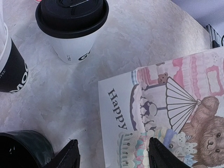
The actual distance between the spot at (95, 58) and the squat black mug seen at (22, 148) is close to 21 centimetres.
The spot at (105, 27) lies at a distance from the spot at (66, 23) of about 17 centimetres.
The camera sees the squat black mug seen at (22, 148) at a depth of 15 centimetres.
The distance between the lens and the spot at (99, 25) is 12 centimetres.
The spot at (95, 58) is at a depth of 23 centimetres.
